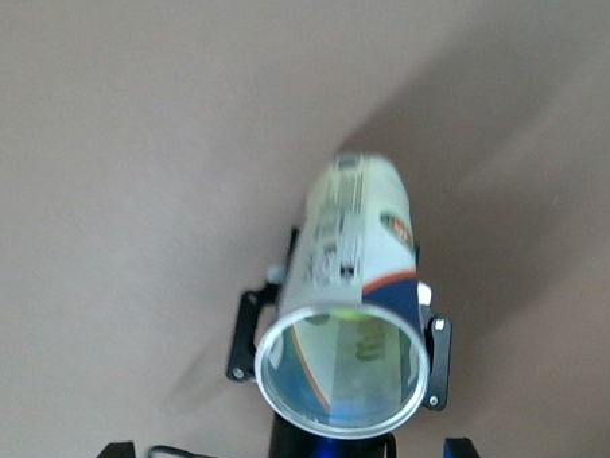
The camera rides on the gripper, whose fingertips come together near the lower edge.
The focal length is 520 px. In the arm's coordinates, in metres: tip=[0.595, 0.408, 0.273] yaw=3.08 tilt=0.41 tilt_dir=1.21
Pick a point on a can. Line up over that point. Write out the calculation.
Can: at (357, 303)
Going straight down, the gripper lands at: (352, 164)
Gap right in the image ~ 0.016 m
Gap up in the image ~ 0.015 m (measured in the arm's xy plane; from this camera angle, the point appears below the landing spot)
Image right, in the arm's axes = (cos(yaw), sin(yaw)) = (cos(3.08), sin(3.08)) = (-0.998, 0.062)
Image up, in the arm's axes = (-sin(yaw), cos(yaw)) = (-0.062, -0.998)
Move = gap right * image right + gap up * image up = 0.016 * (-0.998, 0.062) + 0.015 * (-0.062, -0.998) = (-0.017, -0.014) m
Goal = tip + move = (0.595, 0.408) + (-0.017, -0.014) = (0.578, 0.394) m
Length of the move = sqrt((-0.017)**2 + (-0.014)**2) = 0.022 m
Already lined up (within 0.02 m)? 0.022 >= 0.02, so no
